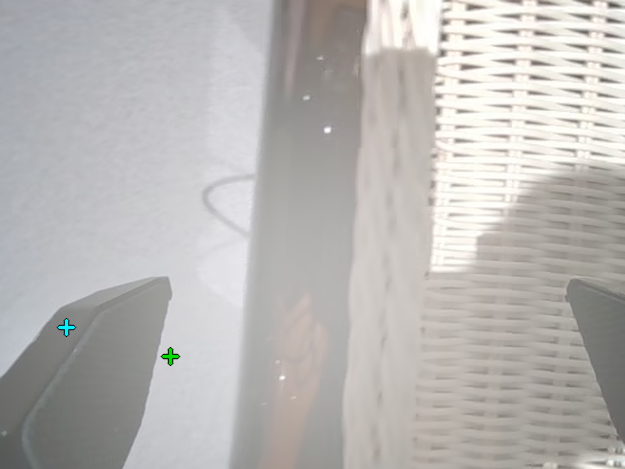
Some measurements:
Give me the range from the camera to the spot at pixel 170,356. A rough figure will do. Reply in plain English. The depth of the spot at pixel 170,356 is 507 millimetres.
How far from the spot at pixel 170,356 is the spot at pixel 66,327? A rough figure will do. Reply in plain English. The estimated distance from the spot at pixel 170,356 to the spot at pixel 66,327 is 458 millimetres.
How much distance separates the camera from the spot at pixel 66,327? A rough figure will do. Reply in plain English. The camera sees the spot at pixel 66,327 at a depth of 79 millimetres.
